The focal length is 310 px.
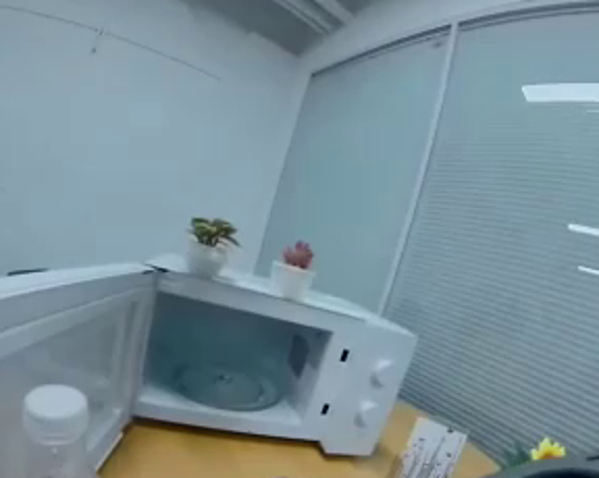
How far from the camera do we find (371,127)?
5.505 feet

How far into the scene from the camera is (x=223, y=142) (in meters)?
2.123

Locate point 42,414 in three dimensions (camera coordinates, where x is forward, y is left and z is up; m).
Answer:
(0.125, 0.146, -0.089)

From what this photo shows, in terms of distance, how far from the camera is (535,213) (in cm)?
93.5

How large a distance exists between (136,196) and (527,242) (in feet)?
6.494

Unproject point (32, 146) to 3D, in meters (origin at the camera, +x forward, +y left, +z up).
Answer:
(1.537, 1.522, 0.632)

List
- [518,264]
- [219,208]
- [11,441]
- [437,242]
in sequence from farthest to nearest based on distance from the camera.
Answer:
[219,208]
[437,242]
[518,264]
[11,441]

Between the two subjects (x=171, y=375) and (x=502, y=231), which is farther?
(x=502, y=231)

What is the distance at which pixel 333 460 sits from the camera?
44.9 cm

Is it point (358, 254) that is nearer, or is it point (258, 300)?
point (258, 300)

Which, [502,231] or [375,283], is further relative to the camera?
[375,283]

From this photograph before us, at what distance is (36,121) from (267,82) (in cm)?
153.2

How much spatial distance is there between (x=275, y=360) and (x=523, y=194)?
38.99 inches

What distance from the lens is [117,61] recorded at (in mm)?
1795

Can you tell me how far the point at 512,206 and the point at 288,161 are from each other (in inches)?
60.20

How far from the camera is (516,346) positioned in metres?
0.836

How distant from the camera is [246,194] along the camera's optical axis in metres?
2.178

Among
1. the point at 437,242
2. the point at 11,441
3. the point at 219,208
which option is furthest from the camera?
the point at 219,208

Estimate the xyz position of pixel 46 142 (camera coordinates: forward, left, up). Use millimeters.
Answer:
(1580, 1447, 650)

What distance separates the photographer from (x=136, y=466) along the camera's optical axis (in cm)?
30.6

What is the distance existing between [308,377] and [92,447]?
35.9 centimetres

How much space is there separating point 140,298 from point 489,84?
1488 mm

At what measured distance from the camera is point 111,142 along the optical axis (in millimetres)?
1776
